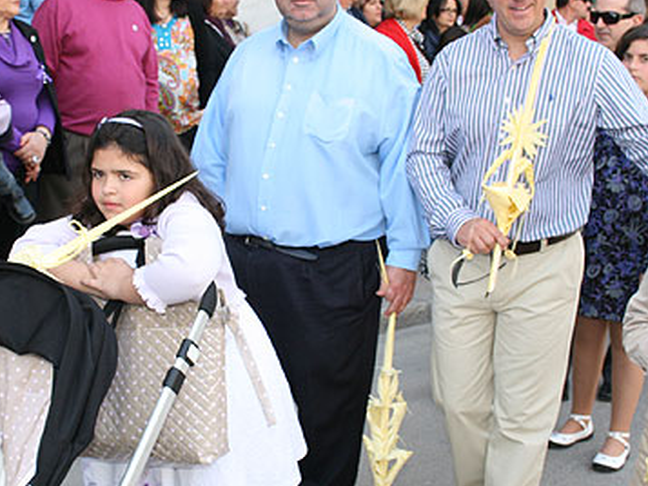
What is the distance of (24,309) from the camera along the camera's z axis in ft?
9.73

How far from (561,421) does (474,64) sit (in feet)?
8.54

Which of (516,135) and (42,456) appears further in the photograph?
(516,135)

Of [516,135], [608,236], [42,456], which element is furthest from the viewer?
[608,236]

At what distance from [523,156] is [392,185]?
518mm

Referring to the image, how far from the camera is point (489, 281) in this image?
393cm

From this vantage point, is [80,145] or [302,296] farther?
[80,145]

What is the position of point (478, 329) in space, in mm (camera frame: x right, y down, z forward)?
(543, 304, 4037)

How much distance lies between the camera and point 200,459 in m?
3.20

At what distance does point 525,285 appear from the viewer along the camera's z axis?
3952 mm

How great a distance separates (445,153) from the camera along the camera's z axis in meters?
4.10

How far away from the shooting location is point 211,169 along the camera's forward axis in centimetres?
438

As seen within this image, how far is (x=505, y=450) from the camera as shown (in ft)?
13.1

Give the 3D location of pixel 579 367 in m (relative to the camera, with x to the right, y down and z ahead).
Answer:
(1.25, 0.61, 5.61)

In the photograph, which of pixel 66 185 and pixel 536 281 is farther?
pixel 66 185

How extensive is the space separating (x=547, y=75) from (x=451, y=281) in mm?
783

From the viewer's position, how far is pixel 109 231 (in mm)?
3392

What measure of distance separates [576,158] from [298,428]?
136 centimetres

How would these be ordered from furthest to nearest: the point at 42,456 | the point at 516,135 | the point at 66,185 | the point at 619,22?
the point at 619,22 → the point at 66,185 → the point at 516,135 → the point at 42,456

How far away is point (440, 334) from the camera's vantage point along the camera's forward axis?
13.4 feet

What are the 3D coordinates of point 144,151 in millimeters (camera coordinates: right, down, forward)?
(-528, -270, 3326)

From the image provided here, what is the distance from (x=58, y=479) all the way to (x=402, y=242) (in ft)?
5.58

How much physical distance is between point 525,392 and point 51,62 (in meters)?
3.73
